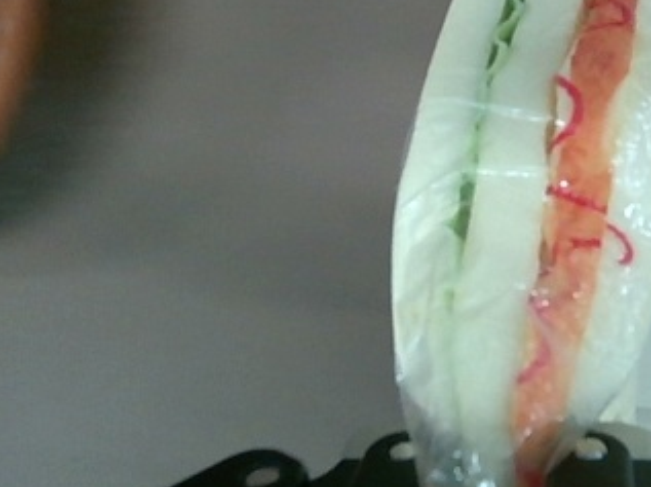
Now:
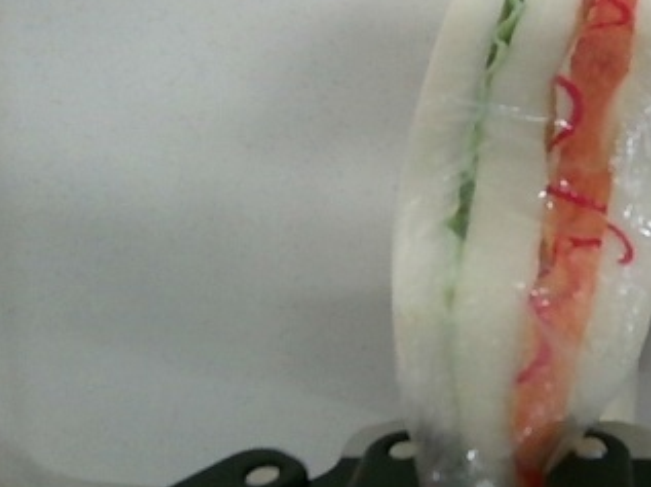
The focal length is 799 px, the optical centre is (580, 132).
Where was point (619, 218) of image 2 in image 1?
moved
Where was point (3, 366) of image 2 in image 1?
hidden
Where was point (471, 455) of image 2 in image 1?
moved
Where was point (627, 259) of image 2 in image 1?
moved
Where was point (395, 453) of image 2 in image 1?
on the gripper
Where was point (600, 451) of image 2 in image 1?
on the gripper
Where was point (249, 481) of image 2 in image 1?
on the gripper
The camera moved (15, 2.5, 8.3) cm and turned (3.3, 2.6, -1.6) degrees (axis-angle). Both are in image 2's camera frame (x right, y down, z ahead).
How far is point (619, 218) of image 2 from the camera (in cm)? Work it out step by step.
Same point in image 1: it moved, so can't triangulate
Depth ≈ 12.1 cm
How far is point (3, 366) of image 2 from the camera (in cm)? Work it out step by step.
Same point in image 1: hidden, so can't triangulate
Depth ≈ 22.5 cm
